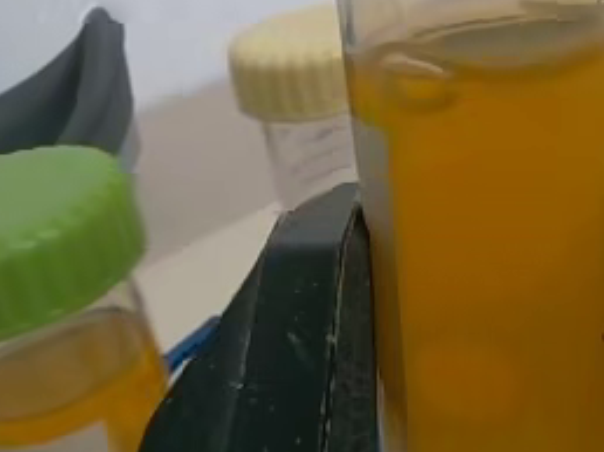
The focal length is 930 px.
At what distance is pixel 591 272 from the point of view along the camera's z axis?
0.08 m

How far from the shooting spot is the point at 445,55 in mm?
72

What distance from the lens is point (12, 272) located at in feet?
0.40

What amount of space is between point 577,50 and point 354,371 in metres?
0.03

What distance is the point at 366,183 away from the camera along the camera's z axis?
0.08 m

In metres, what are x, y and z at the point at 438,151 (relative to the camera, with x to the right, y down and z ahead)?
(0.011, -0.006, 0.075)

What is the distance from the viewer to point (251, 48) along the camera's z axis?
0.17 metres

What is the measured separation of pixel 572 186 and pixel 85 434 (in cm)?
8.7

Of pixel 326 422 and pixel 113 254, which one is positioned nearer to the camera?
pixel 326 422

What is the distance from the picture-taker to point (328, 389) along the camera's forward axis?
6.5cm

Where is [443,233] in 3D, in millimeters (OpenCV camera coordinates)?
(12, 1, 77)

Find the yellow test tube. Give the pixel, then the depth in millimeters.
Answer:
[490,275], 76 millimeters

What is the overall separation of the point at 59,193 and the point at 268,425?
0.249ft

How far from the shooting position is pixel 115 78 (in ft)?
1.51

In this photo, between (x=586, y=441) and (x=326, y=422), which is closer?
(x=326, y=422)

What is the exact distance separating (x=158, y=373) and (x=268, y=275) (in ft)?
0.24

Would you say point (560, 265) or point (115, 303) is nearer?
point (560, 265)

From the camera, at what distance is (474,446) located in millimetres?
83
